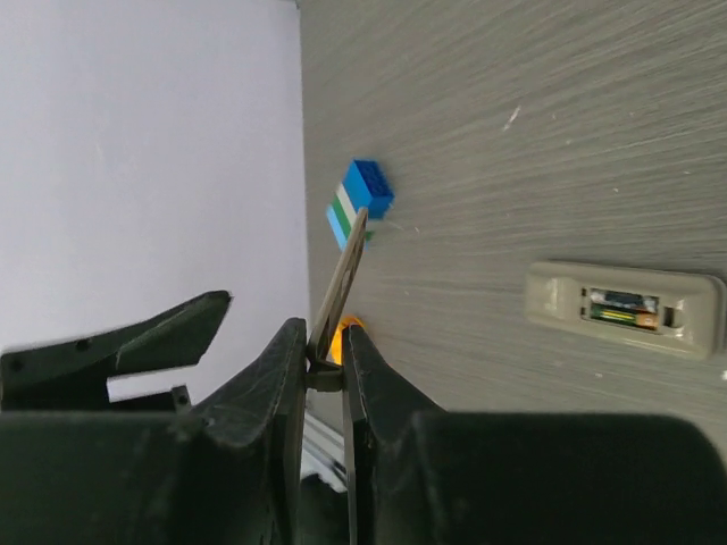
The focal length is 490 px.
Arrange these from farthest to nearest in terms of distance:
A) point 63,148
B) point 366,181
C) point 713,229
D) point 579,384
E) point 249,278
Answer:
1. point 249,278
2. point 63,148
3. point 366,181
4. point 579,384
5. point 713,229

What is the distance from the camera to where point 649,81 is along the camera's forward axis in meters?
0.321

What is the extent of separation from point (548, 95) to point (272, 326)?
59.2 centimetres

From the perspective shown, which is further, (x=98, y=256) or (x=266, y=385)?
(x=98, y=256)

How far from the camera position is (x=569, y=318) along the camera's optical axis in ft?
1.163

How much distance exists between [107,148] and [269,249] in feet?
0.958

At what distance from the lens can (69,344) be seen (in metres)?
0.244

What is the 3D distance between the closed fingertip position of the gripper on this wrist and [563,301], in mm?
259

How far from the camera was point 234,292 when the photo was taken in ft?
2.635

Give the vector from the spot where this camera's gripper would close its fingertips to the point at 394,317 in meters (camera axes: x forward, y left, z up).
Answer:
(0.437, -0.048, -0.036)

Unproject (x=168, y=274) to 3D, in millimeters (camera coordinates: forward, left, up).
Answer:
(752, 306, -3)

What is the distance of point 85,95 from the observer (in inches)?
27.00

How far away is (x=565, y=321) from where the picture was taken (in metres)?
0.361

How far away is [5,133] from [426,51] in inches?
22.47

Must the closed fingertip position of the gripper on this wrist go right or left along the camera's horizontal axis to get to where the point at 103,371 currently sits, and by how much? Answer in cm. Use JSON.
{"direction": "left", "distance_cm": 12.2}

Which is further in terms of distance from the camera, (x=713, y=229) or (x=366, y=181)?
(x=366, y=181)

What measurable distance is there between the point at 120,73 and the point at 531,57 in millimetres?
598

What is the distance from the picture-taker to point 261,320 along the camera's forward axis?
0.831 m

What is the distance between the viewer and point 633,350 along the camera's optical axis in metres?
0.340

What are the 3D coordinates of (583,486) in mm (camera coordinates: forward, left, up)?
(32, -14, -14)

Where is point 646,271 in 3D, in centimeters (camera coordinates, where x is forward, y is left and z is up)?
(31.6, -17.6, 0.0)

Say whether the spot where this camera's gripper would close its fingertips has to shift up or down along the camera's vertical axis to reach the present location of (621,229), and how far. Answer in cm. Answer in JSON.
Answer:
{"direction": "up", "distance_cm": 4.6}

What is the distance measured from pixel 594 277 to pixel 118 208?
25.56 inches

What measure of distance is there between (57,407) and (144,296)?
20.82 inches

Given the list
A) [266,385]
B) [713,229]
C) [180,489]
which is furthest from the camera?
[713,229]

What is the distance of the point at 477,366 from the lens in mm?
469

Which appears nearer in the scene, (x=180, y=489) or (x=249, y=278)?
(x=180, y=489)
